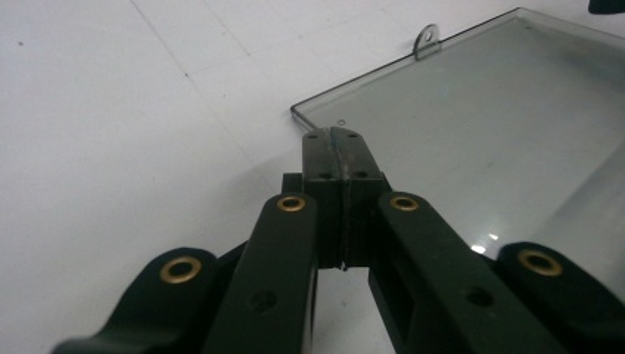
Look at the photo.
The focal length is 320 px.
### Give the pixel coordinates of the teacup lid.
I can't tell, because I don't see any teacup lid.

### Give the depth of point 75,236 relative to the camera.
The depth is 3.9 inches.

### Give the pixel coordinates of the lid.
478,117

